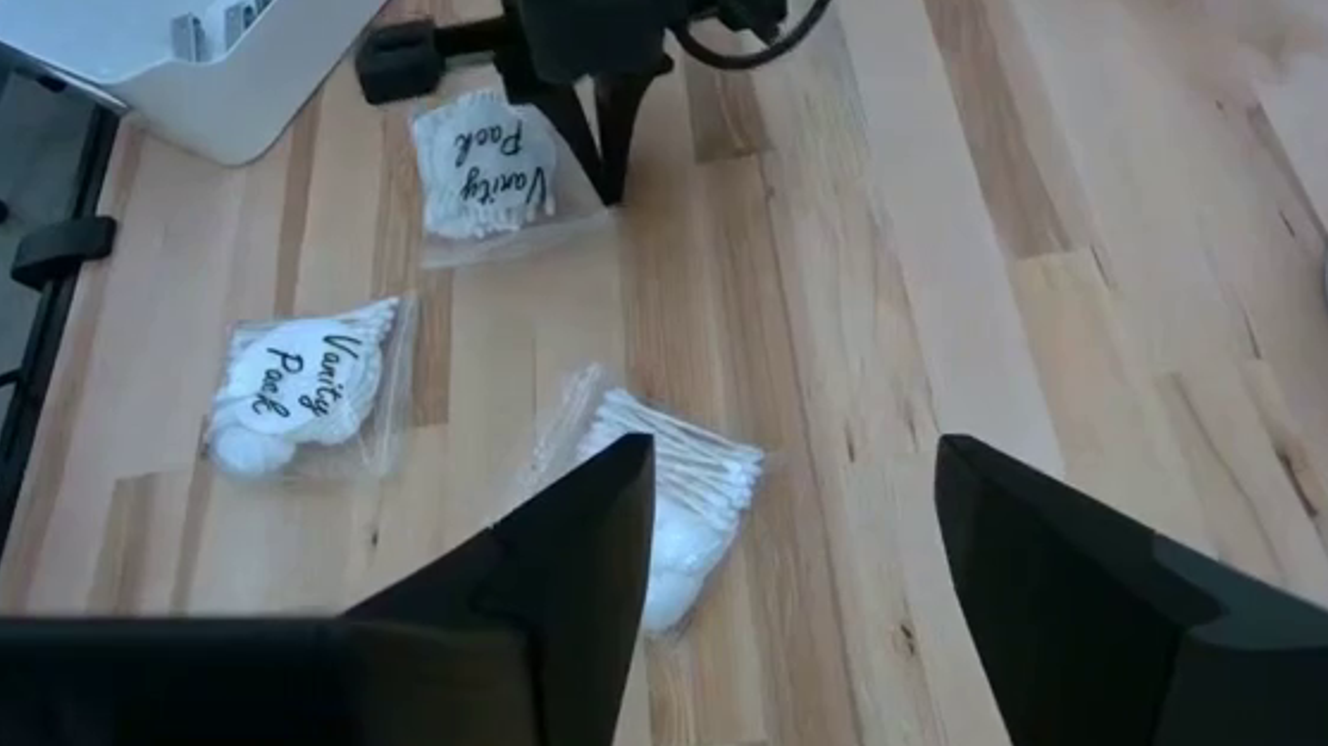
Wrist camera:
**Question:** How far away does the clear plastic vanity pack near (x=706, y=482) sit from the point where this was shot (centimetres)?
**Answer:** 30.9

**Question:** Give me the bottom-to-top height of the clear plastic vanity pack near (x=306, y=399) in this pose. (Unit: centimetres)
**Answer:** 2.9

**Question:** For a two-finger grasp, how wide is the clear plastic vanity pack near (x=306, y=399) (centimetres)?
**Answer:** 8.2

